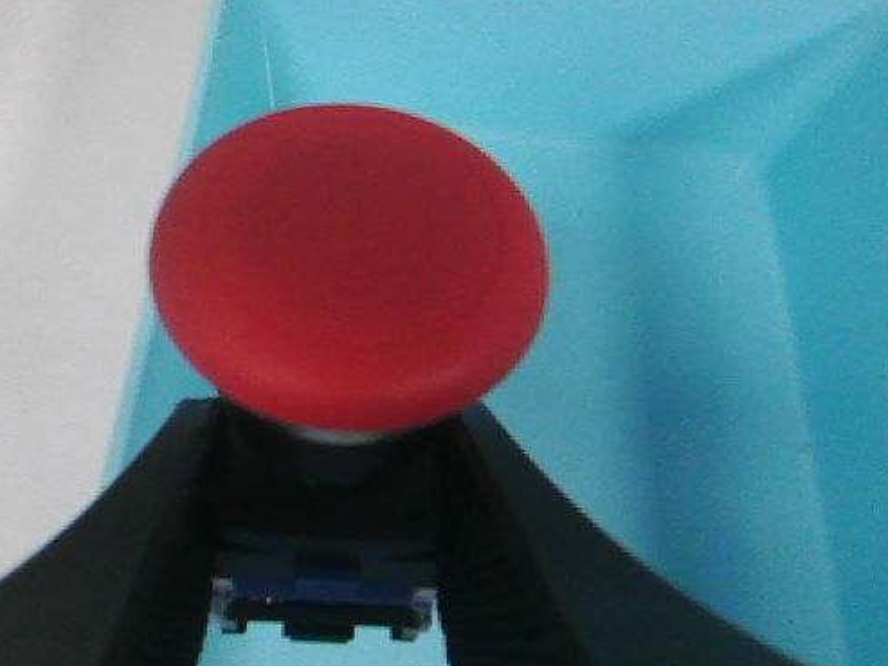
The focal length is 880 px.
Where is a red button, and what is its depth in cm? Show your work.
Location: (348, 261)
Edge pixels: (152, 268), (546, 268)
Size in pixels = 546 - 152 = 394 px
Real size ~ 3.6 cm
Depth = focal length * real size / size in pixels = 880 * 3.6 / 394 = 8.0 cm
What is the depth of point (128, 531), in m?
0.080
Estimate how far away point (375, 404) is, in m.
0.073
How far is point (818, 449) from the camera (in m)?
0.324
